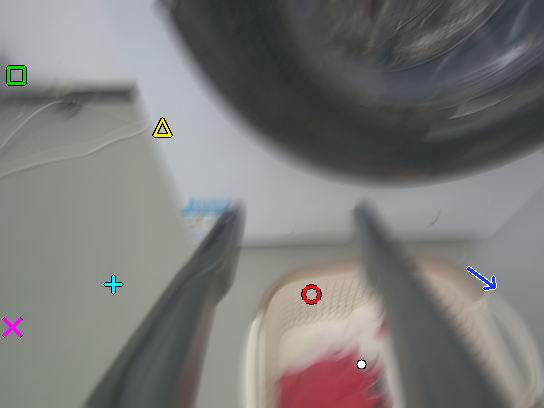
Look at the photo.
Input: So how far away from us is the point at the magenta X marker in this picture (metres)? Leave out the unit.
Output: 0.522
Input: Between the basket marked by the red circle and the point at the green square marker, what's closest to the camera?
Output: basket marked by the red circle
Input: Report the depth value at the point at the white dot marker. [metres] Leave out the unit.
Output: 0.405
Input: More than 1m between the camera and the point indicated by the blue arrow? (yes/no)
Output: no
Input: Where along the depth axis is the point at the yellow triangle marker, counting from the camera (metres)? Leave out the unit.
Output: 0.363
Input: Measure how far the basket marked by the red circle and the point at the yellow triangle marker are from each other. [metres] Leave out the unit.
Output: 0.316
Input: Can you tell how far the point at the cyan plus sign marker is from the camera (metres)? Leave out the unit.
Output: 0.568
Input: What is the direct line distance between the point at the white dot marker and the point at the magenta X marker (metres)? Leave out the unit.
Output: 0.600
